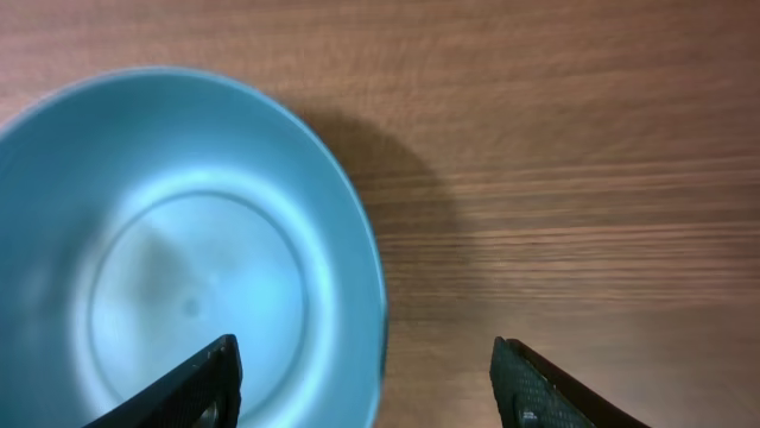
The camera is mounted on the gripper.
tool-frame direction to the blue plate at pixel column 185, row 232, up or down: Down.
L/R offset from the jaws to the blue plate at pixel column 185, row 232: Left 9.9 centimetres.
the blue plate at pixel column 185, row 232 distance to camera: 19.8 centimetres.
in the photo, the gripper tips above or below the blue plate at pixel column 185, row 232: Below.
